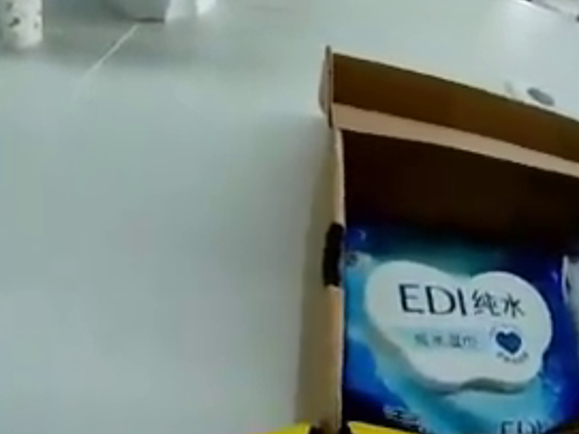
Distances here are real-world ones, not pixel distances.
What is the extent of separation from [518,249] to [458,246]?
0.041 m

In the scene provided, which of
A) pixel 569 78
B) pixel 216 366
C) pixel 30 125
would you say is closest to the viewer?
pixel 216 366

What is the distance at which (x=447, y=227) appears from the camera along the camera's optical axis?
9.65 inches

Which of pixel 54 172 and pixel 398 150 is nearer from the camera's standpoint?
pixel 398 150

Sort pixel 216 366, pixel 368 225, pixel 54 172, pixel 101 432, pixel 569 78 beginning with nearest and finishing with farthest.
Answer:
pixel 101 432, pixel 216 366, pixel 368 225, pixel 54 172, pixel 569 78

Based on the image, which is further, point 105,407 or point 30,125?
point 30,125

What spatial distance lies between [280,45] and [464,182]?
316 mm

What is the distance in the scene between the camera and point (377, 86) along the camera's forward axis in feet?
1.130

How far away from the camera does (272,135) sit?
0.351 metres

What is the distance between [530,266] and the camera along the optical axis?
241 mm

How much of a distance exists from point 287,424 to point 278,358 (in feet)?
0.119

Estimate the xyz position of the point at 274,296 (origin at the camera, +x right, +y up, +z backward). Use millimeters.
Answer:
(-9, -44, -248)

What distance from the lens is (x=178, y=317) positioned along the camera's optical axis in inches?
9.09

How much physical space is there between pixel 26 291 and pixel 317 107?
0.904 feet

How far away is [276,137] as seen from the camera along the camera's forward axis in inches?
13.77

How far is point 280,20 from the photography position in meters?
0.525

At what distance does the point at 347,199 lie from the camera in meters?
0.238

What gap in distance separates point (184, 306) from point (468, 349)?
0.488 ft

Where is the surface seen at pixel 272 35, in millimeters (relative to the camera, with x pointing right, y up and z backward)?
(-22, 208, -490)

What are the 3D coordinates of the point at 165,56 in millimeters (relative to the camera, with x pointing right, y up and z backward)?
(-128, 162, -427)

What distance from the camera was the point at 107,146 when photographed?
320mm

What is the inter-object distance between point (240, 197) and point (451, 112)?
0.621ft

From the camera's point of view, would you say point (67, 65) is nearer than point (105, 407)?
No
